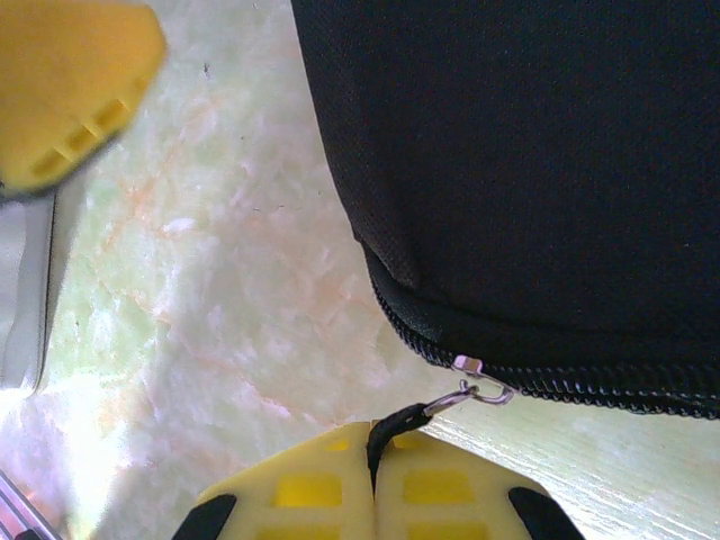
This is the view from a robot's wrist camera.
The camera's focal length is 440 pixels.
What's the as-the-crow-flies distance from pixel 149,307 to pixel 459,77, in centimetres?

23.0

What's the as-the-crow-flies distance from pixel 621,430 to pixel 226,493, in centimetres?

12.7

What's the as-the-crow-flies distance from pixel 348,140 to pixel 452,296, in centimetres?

7.3

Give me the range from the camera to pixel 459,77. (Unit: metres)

0.151

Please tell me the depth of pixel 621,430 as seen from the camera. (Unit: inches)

5.4

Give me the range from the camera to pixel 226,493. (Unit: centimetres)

6.4

